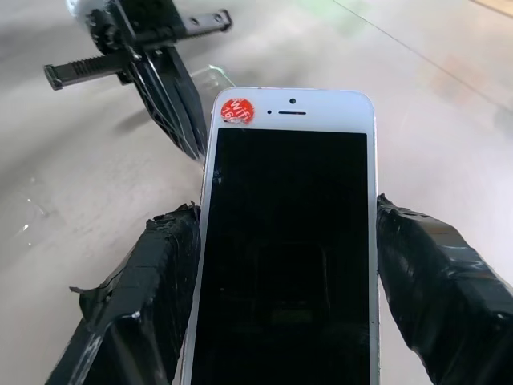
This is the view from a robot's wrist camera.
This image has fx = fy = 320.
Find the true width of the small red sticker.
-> 0.011 m
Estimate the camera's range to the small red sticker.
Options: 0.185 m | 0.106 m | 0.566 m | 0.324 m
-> 0.106 m
